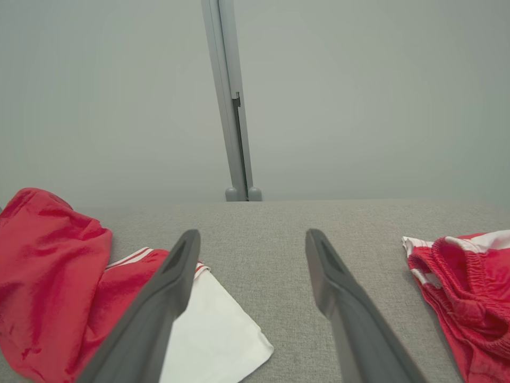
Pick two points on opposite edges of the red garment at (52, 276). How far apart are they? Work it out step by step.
Actual size ≈ 19.5 cm
Opposite edges: (9, 363), (83, 215)
Size in pixels = √((83 − 9)² + (363 − 215)²) = 165 px
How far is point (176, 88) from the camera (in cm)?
67.2
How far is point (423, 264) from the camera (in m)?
0.255
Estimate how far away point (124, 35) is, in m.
0.622
